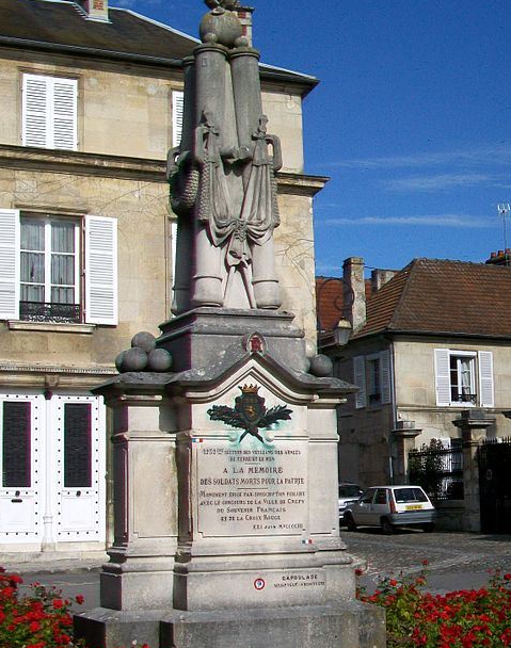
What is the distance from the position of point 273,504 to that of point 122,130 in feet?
48.0

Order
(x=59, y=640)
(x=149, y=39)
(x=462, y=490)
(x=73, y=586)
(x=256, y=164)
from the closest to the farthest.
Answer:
1. (x=59, y=640)
2. (x=256, y=164)
3. (x=73, y=586)
4. (x=149, y=39)
5. (x=462, y=490)

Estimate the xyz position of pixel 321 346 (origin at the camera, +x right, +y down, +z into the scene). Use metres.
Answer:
(2.47, 0.86, 42.89)

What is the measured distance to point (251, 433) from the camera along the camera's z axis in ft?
30.4

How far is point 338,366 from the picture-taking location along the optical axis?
134 feet

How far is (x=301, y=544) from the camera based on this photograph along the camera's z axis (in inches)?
366

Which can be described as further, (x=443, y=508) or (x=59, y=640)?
(x=443, y=508)

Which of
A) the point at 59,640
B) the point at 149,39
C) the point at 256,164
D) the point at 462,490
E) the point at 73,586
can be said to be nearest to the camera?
the point at 59,640

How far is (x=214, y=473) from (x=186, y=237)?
7.03 feet

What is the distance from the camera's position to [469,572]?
17.9m

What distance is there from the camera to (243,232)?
9.73 m

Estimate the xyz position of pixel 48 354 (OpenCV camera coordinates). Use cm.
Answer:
(-382, 56, 2116)

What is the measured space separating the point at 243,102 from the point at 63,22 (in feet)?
49.2

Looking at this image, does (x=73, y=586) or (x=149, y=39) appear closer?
(x=73, y=586)

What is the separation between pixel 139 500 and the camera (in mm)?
9017

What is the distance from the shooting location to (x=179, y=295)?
32.7ft

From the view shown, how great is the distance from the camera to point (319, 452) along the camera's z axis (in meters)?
9.71

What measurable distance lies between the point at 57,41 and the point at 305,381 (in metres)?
15.0

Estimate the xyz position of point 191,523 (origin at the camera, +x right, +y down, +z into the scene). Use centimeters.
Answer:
(-50, 156, 896)

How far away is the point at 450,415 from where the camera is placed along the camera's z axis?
37554 millimetres

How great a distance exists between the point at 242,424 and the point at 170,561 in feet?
3.98

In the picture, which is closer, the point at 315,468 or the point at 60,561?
the point at 315,468

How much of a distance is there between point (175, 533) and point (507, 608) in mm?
2826
